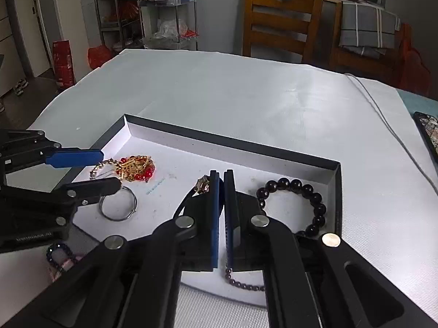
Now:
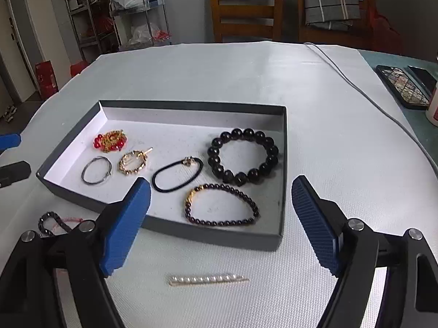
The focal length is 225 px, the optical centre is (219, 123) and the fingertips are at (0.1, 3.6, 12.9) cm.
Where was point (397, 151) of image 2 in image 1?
[428, 217]
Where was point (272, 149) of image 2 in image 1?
[320, 207]
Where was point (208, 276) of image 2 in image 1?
out of view
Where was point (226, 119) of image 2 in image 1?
[272, 164]
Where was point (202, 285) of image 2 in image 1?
out of view
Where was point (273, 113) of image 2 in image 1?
[325, 167]
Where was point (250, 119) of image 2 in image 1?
[298, 169]
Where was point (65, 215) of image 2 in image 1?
[78, 250]
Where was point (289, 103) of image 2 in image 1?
[333, 148]
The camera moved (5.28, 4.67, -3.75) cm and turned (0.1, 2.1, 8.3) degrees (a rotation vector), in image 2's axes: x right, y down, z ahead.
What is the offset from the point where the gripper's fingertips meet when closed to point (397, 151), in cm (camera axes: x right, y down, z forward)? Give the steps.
Match in image 1: (428, 217)
Lens distortion: too large to triangulate
Estimated depth: about 23.6 cm
Right of the camera: about 24.7 cm
Down from the camera: about 3.9 cm
From the fingertips = (right, down, depth) - fingertips = (24.7, 3.9, 23.6) - (0.1, 3.6, 12.9) = (24.6, 0.3, 10.7) cm
Is that point where the fingertips would close? no
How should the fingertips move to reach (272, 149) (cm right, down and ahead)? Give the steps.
Match in image 1: (320, 207)
Lens distortion: too large to triangulate
Estimated depth: about 25.5 cm
Right of the camera: about 6.2 cm
Down from the camera: about 3.0 cm
From the fingertips = (right, down, depth) - fingertips = (6.2, 3.0, 25.5) - (0.1, 3.6, 12.9) = (6.1, -0.6, 12.6) cm
Is that point where the fingertips would close? no
